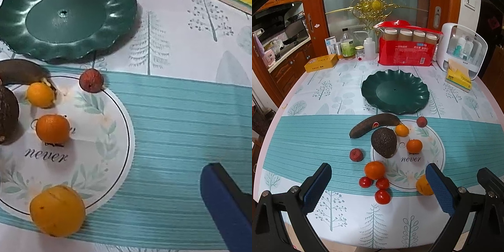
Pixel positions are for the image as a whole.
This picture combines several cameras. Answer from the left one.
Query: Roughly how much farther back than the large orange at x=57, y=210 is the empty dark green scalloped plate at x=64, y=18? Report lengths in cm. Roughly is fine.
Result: Around 18 cm
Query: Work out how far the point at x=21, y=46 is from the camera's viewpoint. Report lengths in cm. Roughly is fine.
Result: Around 38 cm
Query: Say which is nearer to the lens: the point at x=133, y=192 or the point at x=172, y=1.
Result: The point at x=133, y=192
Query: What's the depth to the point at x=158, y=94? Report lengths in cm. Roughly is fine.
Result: Around 37 cm
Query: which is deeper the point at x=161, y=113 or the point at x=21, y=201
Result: The point at x=161, y=113
